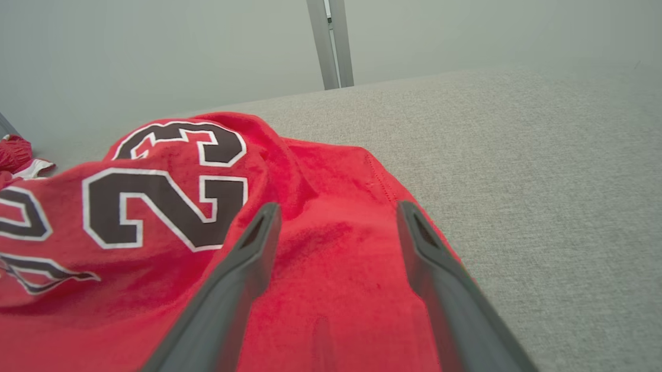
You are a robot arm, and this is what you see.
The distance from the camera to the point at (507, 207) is 197 mm.
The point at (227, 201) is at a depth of 175 mm.
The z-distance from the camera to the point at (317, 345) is 139 mm.
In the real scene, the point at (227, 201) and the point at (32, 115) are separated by 1043 mm, point to point.
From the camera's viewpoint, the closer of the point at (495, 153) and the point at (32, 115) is the point at (495, 153).
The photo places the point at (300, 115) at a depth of 357 mm.
